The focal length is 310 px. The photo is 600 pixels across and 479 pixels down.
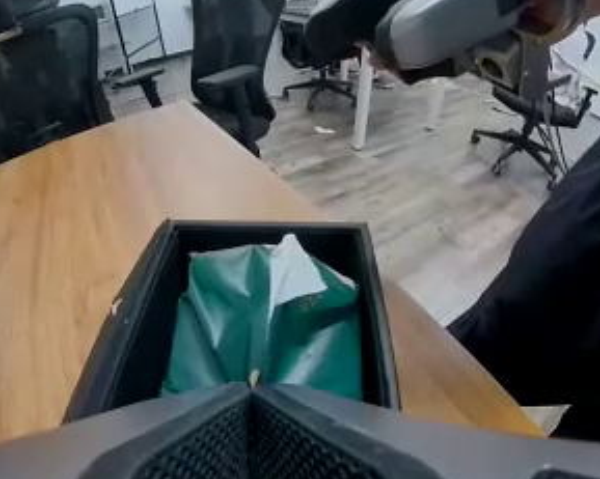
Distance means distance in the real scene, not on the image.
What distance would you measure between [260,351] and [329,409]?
4.1 cm

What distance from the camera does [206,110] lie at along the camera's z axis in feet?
4.110

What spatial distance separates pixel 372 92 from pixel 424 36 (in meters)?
2.959

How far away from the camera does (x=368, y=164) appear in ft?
6.097

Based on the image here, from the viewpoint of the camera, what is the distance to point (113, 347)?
0.417 feet

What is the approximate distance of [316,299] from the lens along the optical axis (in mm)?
138

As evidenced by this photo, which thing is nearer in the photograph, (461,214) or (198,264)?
(198,264)

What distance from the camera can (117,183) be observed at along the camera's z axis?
387 millimetres

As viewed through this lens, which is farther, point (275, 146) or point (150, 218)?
point (275, 146)

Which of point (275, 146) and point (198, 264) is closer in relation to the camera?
point (198, 264)

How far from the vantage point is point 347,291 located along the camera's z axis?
0.491 ft

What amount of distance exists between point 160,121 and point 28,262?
37.3 cm

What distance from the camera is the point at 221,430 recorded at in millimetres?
89

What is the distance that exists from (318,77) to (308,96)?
0.199 meters

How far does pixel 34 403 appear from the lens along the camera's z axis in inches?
6.92

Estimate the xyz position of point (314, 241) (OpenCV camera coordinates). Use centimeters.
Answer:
(0.9, 0.1, 18.7)

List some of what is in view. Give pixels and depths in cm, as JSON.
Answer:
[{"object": "box", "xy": [125, 314], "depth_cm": 14.0}]

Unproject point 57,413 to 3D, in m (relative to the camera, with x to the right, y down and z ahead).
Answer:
(-0.175, 0.135, 0.174)
